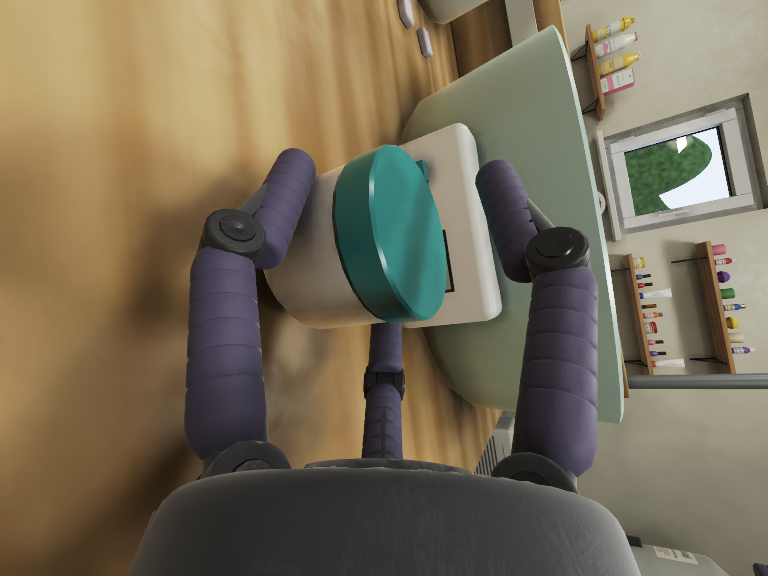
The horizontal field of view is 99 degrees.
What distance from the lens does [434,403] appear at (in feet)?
0.963

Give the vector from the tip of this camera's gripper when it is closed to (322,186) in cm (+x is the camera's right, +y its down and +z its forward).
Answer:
(-2.4, -1.1, -2.0)

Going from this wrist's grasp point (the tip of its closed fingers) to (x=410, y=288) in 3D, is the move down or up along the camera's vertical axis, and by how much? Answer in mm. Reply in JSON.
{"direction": "down", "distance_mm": 22}

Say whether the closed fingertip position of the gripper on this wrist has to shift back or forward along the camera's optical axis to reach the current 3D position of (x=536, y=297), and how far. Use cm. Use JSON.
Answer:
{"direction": "back", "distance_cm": 5.2}

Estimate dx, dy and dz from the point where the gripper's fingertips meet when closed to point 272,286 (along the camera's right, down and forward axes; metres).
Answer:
(-0.043, 0.022, -0.012)

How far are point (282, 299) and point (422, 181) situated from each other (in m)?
0.072

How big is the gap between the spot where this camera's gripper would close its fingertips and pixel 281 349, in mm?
75

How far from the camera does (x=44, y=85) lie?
9.1 centimetres

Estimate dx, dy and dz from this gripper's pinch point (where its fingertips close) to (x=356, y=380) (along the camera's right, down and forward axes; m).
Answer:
(-0.020, 0.078, 0.069)

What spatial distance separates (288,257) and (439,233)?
67mm

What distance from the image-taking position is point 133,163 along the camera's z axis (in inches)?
4.23

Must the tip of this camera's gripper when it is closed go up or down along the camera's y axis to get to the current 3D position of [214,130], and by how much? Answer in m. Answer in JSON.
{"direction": "up", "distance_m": 0.043}

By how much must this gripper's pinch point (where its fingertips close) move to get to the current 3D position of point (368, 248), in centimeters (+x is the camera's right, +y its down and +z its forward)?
(-0.8, 1.1, -3.4)

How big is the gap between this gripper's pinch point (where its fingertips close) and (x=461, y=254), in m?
0.109

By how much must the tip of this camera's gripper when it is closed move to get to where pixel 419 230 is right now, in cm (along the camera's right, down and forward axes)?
(1.0, 0.1, -0.6)

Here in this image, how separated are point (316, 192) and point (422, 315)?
0.178 feet

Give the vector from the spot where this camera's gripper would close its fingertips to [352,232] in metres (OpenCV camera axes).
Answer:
(-0.013, 0.006, -0.033)

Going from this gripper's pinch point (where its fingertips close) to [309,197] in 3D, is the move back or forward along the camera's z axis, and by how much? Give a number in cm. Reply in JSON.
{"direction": "back", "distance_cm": 1.9}

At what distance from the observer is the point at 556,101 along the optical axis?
218 millimetres

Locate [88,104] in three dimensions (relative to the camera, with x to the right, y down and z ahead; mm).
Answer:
(-90, -56, 99)
